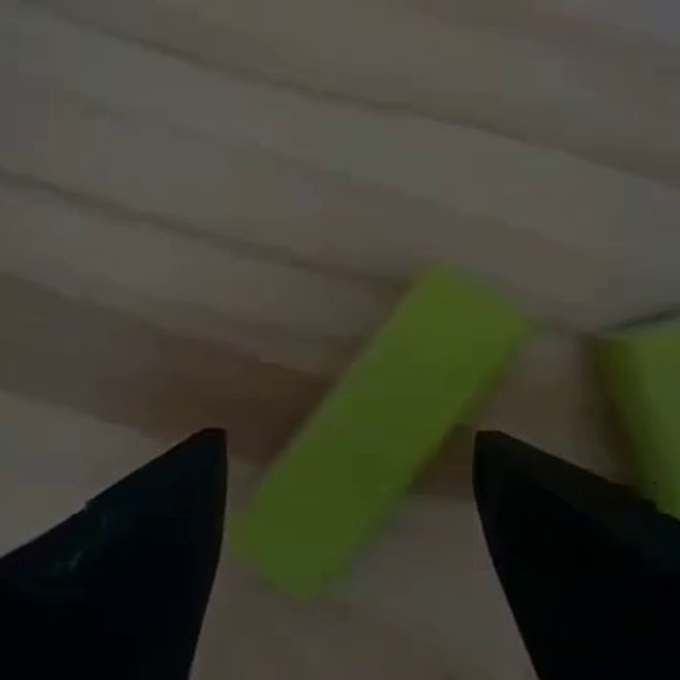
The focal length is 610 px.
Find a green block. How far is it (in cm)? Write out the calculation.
Location: (418, 376)
Edge pixels: (265, 573), (487, 289)
Apparent size = sqrt((487 - 265)^2 + (573 - 289)^2) = 360 px
Actual size ≈ 7.6 cm
Depth = focal length * actual size / apparent size = 610 * 7.6 / 360 = 12.9 cm
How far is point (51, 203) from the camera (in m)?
0.148
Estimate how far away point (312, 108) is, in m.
0.139
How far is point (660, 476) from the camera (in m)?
0.124
